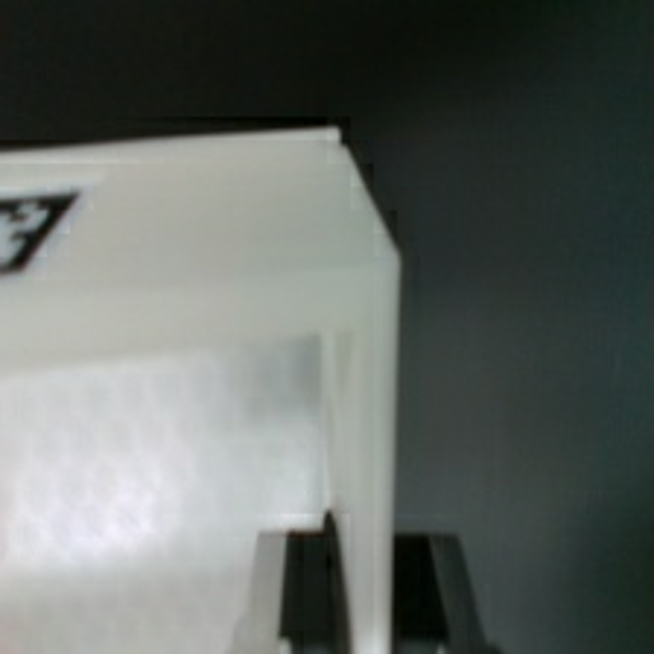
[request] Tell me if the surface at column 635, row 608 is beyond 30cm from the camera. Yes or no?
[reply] No.
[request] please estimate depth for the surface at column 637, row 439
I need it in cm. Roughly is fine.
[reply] About 14cm.
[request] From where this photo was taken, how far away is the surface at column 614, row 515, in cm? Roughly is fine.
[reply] About 15cm.
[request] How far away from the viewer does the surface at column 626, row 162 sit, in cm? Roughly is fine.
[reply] About 12cm.
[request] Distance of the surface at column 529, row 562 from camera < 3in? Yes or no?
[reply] No.
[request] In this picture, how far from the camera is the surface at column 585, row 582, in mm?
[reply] About 152mm.
